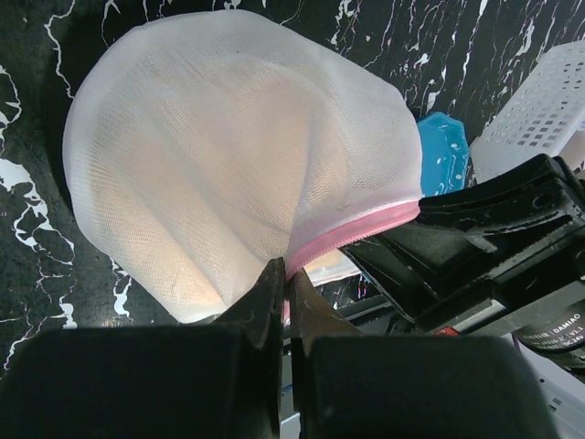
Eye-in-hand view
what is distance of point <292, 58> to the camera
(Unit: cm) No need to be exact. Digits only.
17

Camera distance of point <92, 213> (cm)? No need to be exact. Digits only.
18

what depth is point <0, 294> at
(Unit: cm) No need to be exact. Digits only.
21

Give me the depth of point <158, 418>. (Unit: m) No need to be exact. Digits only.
0.03

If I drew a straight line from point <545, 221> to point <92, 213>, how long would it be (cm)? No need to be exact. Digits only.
21

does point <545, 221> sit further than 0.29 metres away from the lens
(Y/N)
N.

